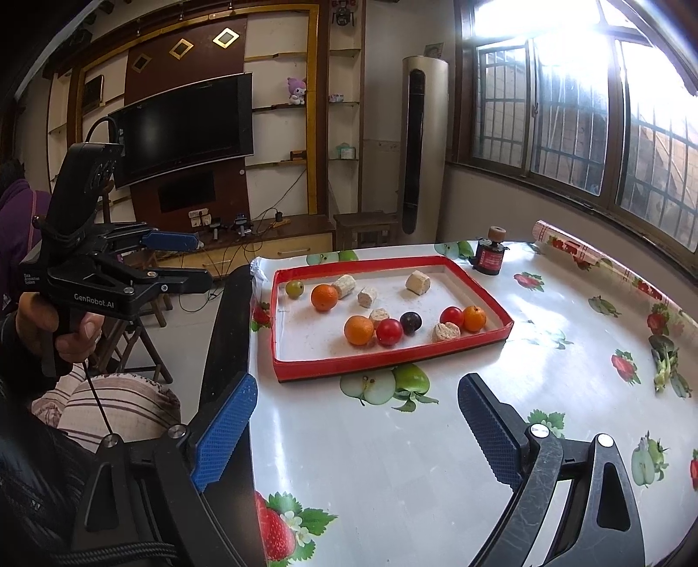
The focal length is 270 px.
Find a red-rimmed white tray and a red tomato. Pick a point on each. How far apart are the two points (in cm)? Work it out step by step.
Red-rimmed white tray: at (393, 360), depth ~ 27.4 cm
Red tomato: at (389, 332), depth ~ 30.1 cm
Gap in the image plane ~ 2.7 cm
Depth gap = 30.1 - 27.4 = 2.7 cm
Distance = sqrt(gap in the image plane**2 + depth gap**2) = sqrt(2.7**2 + 2.7**2) = 3.8 cm
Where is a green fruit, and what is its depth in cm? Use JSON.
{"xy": [295, 289], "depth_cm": 38.3}
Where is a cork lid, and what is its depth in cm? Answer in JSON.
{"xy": [497, 234], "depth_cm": 43.9}
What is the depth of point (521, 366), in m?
0.280
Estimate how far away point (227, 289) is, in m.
0.409
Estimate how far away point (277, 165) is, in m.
1.898
